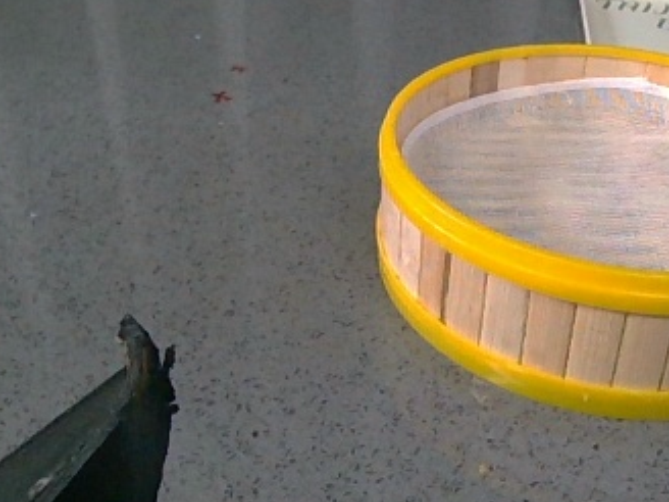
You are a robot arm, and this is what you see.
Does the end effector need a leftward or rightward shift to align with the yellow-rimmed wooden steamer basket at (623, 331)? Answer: right
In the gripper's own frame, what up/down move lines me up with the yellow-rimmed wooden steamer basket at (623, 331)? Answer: down 0.107 meters
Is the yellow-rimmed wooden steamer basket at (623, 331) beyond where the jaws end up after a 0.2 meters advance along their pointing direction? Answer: no
